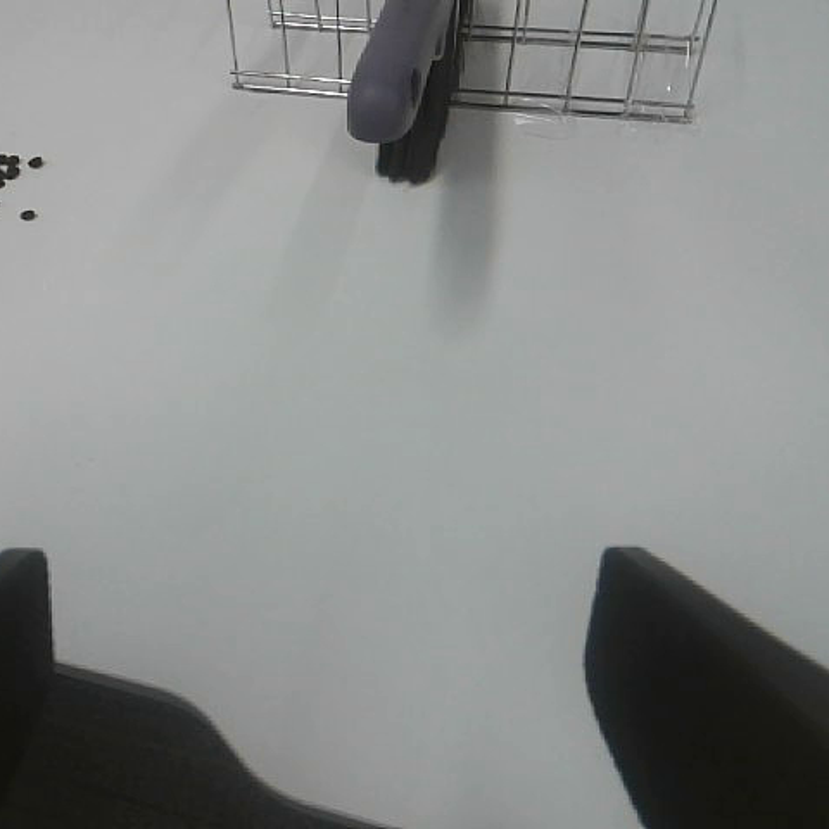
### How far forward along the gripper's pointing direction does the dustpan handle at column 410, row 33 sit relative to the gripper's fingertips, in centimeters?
29.7 cm

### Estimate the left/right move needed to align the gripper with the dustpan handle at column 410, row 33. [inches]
1.7 in to the right

